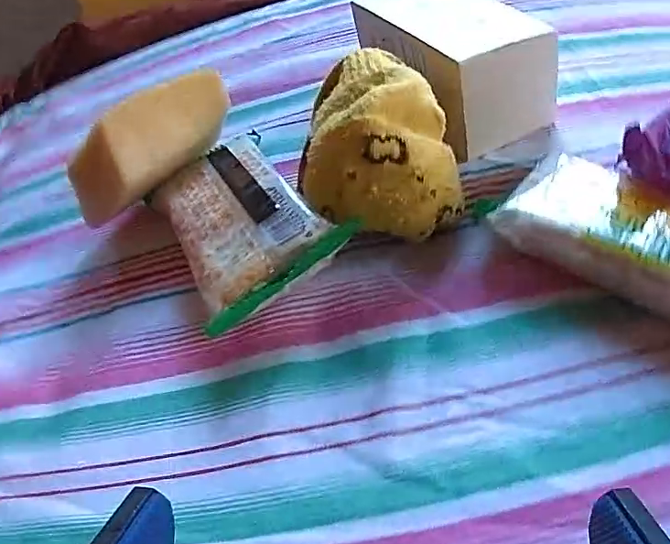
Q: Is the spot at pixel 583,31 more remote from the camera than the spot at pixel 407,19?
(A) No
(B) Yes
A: (B)
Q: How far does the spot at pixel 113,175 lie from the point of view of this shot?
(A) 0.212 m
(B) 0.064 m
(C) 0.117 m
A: (A)
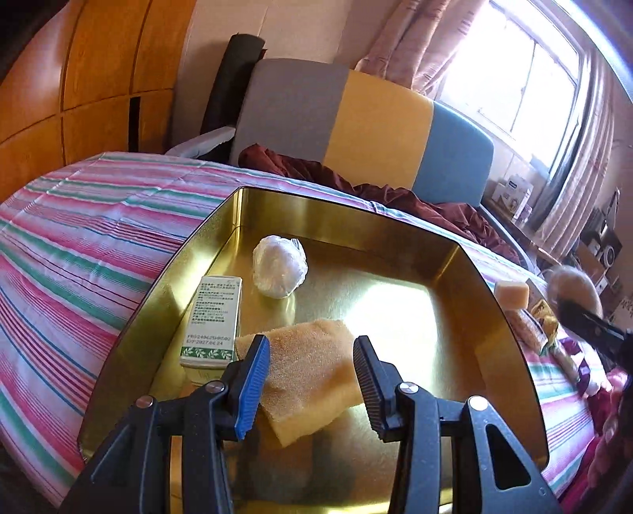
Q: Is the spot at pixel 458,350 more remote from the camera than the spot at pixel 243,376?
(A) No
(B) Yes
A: (B)
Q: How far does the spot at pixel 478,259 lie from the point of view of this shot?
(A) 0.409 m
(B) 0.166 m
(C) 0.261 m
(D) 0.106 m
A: (A)
